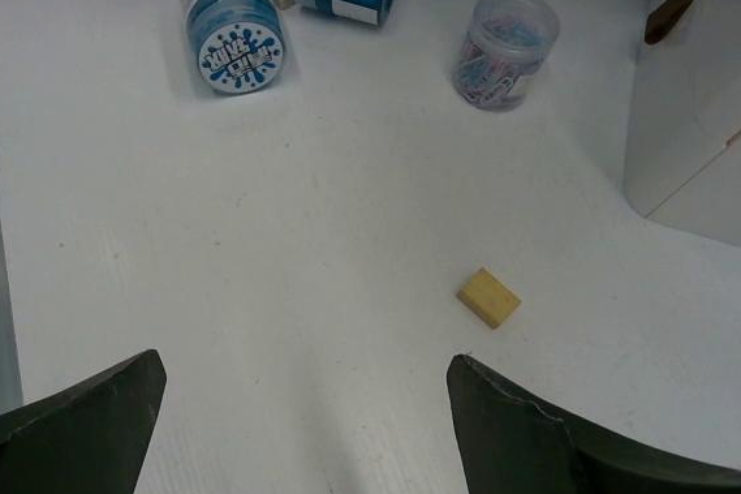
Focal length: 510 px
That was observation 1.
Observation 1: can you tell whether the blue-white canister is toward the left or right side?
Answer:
left
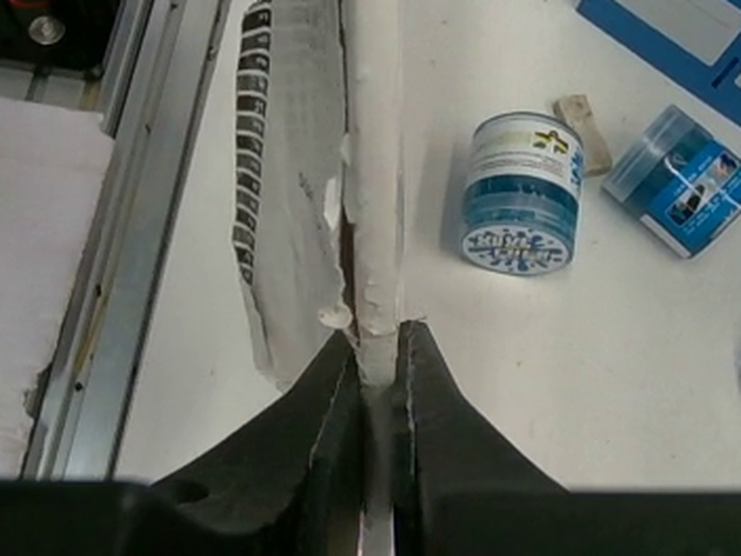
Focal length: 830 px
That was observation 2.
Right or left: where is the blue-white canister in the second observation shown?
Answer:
right
